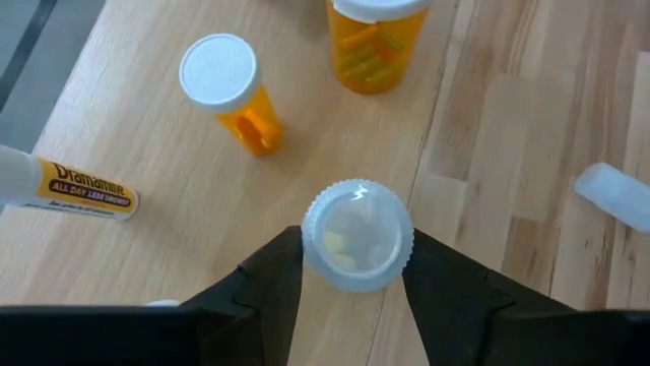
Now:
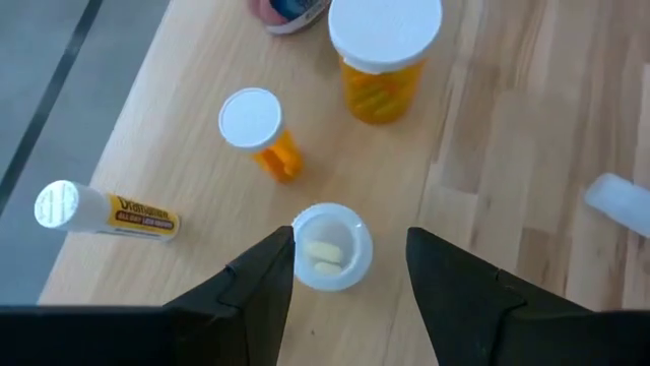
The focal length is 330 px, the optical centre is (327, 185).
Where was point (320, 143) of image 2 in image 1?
[303, 114]
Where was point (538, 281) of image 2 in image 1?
[526, 271]
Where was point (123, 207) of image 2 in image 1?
[60, 177]
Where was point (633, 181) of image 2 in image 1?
[623, 171]
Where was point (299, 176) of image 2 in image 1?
[278, 150]
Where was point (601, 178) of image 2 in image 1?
[593, 167]
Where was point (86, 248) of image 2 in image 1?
[26, 227]
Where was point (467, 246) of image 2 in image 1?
[455, 235]
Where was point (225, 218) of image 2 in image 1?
[192, 195]
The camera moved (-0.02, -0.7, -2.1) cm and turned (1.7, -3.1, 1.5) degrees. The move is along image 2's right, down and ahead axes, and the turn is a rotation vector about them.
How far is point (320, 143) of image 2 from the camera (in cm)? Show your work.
Match in image 1: (303, 114)
Lens distortion: small
With the camera's turn undone = (303, 114) rotated by (-1.7, 3.1, -1.5) degrees = (319, 125)
Disparity in y = 125 - 143 = -18 px
Pixels from centre = 125 - 185 = -60 px
Depth = (focal length · move down - pixels from centre · move ahead) / disparity = (330 · (-0.7) - (-60) · (-2.1)) / (-18) = (-231 - 126) / (-18) = -357 / (-18) = 19.8 cm
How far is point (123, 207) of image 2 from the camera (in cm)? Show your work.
Match in image 1: (60, 177)
Lens distortion: small
With the camera's turn undone = (60, 177) rotated by (-1.7, 3.1, -1.5) degrees = (88, 193)
Disparity in x = 88 - 123 = -35 px
Pixels from centre = 88 - 327 = -239 px
Depth = (focal length · move right - pixels from centre · move ahead) / disparity = (330 · (-0.02) - (-239) · (-2.1)) / (-35) = (-6.6 - 501.9) / (-35) = -508.5 / (-35) = 14.5 cm
